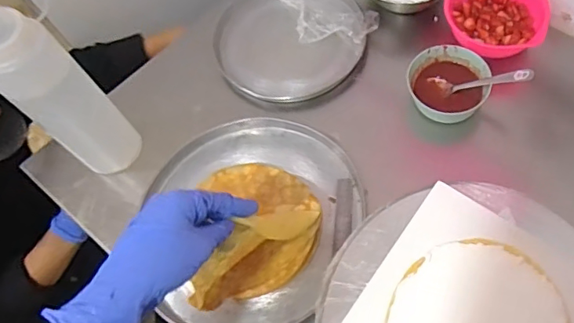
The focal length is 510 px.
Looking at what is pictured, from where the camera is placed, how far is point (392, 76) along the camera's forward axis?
75.7 cm

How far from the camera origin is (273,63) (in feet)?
2.670

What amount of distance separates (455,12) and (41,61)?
0.549m

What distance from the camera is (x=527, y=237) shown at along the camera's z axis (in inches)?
18.78

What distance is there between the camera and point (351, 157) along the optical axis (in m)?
0.697

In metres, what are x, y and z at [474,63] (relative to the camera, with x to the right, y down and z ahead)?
(0.270, -0.140, 0.685)

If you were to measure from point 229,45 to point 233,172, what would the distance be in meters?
0.233

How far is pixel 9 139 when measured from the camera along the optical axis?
893 millimetres

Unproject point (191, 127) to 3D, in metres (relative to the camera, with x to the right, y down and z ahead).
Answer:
(-0.129, -0.050, 0.761)

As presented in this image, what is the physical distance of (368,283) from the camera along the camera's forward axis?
48.8 centimetres

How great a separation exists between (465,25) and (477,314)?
0.461 metres

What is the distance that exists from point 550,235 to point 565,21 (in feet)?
1.310

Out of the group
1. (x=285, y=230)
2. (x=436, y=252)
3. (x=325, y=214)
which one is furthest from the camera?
(x=325, y=214)

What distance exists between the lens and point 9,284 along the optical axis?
3.104ft

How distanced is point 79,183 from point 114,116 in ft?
0.384

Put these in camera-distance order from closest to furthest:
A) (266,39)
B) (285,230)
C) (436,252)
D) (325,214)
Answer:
(436,252) < (285,230) < (325,214) < (266,39)

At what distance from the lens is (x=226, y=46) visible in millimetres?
816

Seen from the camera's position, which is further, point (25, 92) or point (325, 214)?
point (325, 214)

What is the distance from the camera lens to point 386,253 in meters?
0.502

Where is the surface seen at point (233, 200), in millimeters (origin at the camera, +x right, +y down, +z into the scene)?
(-43, 33, 465)

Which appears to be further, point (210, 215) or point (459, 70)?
point (459, 70)

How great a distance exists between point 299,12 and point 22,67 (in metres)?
0.398
